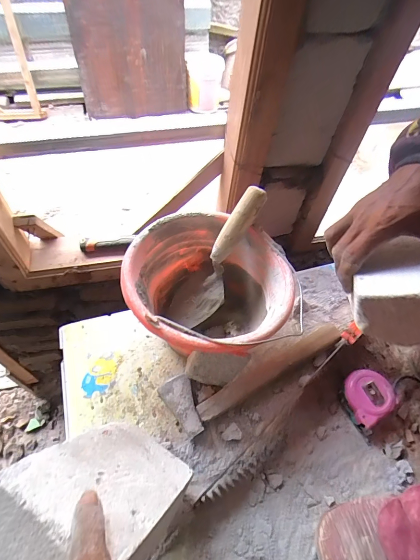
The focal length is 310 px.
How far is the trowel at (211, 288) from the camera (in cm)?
51.3
